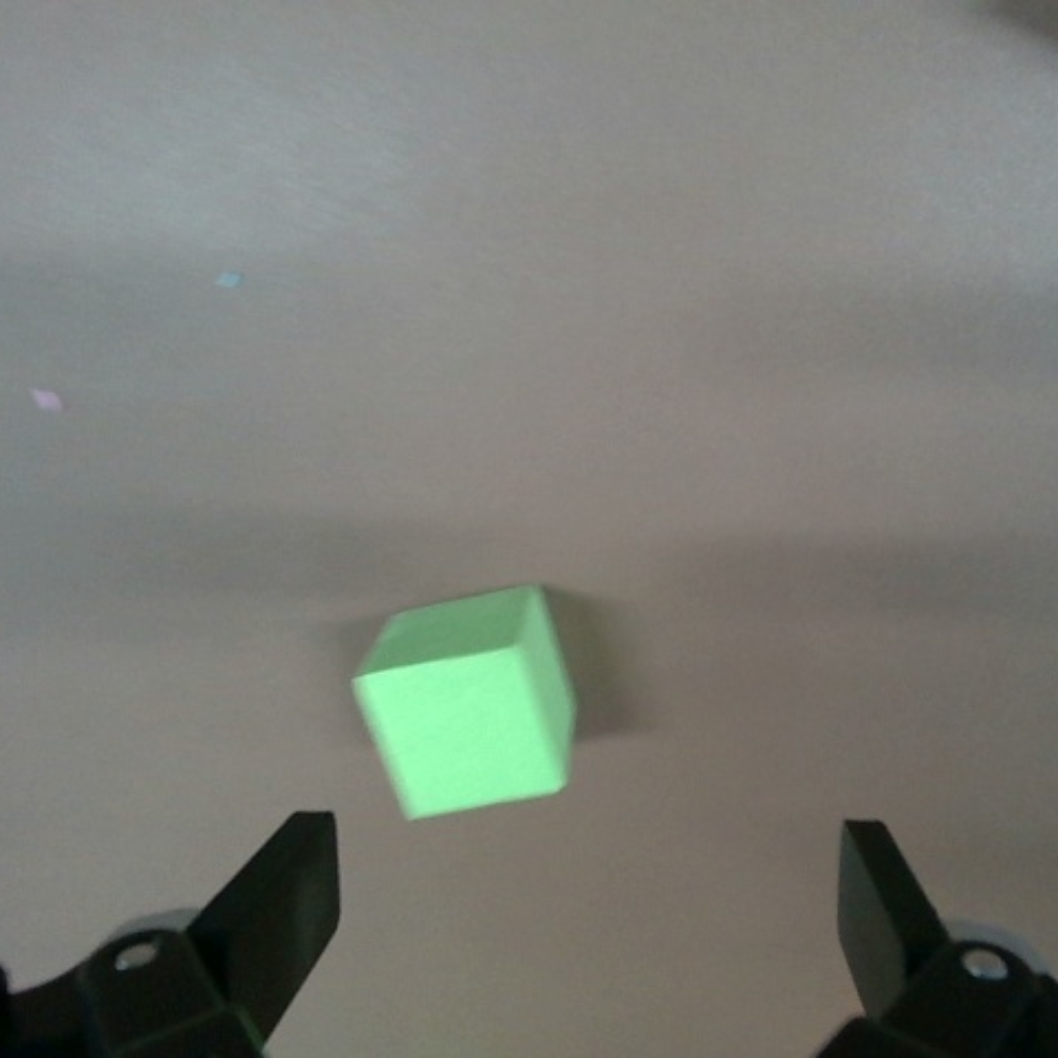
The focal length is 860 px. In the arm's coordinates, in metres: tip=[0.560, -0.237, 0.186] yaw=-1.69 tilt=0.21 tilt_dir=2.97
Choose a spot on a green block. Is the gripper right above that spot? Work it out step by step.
Green block: at (463, 693)
Where the gripper would land: (622, 553)
Gap right in the image ~ -0.054 m
Gap up in the image ~ -0.033 m
Image right, in the arm's axes = (cos(yaw), sin(yaw)) = (cos(-1.69), sin(-1.69)) = (-0.119, -0.993)
Image up, in the arm's axes = (-sin(yaw), cos(yaw)) = (0.993, -0.119)
Move = gap right * image right + gap up * image up = -0.054 * (-0.119, -0.993) + (-0.033) * (0.993, -0.119) = (-0.026, 0.058) m
Goal = tip + move = (0.560, -0.237) + (-0.026, 0.058) = (0.534, -0.179) m
Length of the move = sqrt((-0.026)**2 + 0.058**2) = 0.064 m
Lined up (within 0.02 m)? 0.064 >= 0.02, so no
